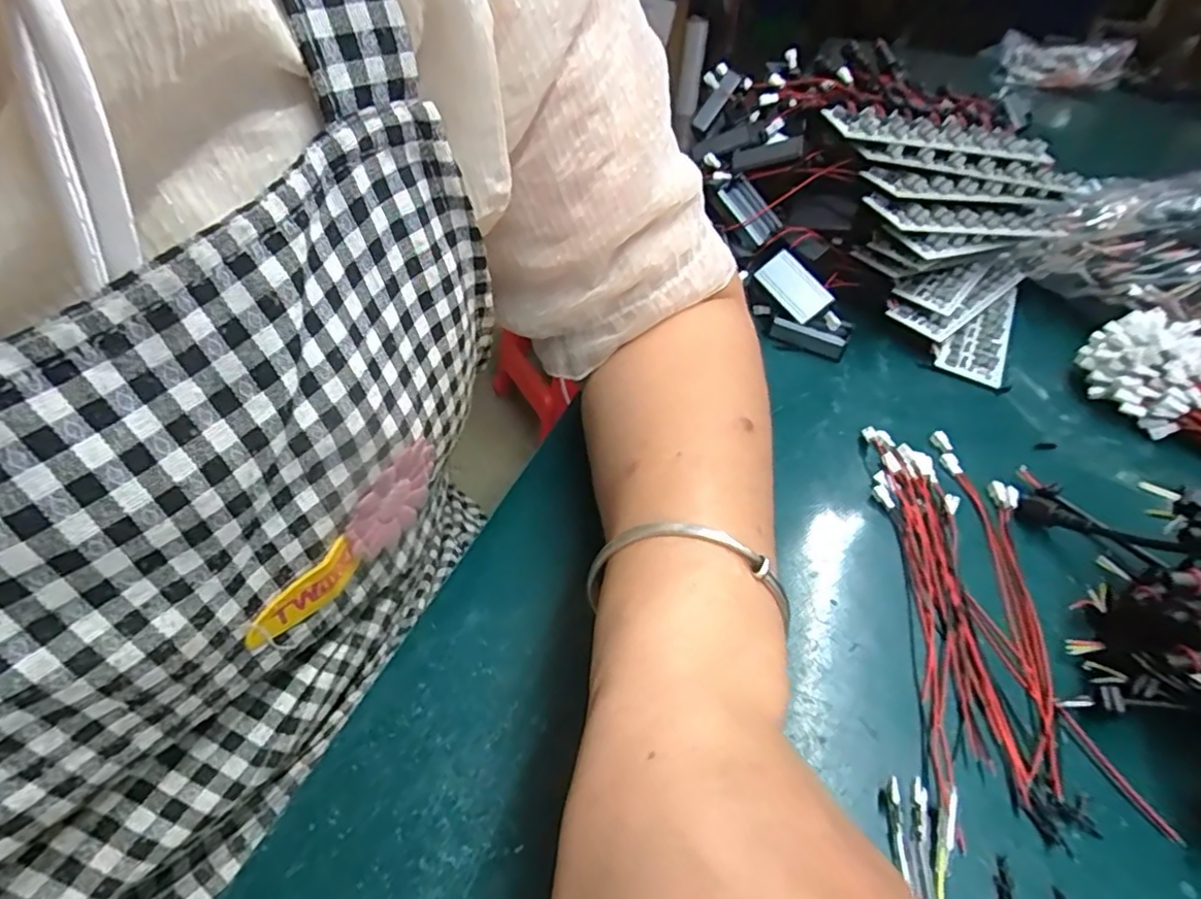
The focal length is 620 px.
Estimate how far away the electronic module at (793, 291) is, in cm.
41.5
